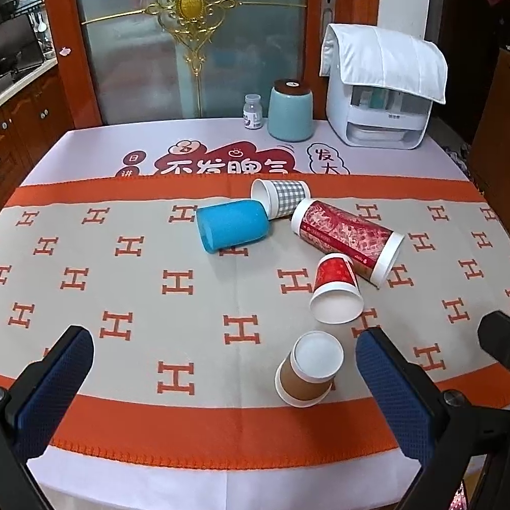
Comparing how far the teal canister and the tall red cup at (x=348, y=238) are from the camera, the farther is the teal canister.
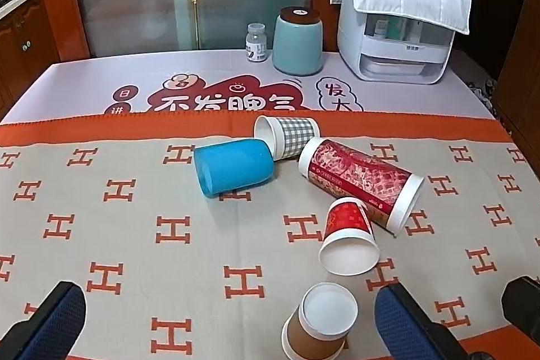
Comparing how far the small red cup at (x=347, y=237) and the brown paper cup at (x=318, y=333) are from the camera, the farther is the small red cup.
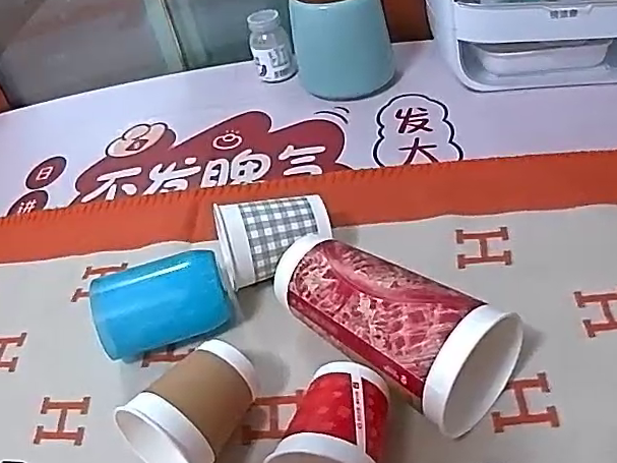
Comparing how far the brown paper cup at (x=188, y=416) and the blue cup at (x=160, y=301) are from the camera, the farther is the blue cup.
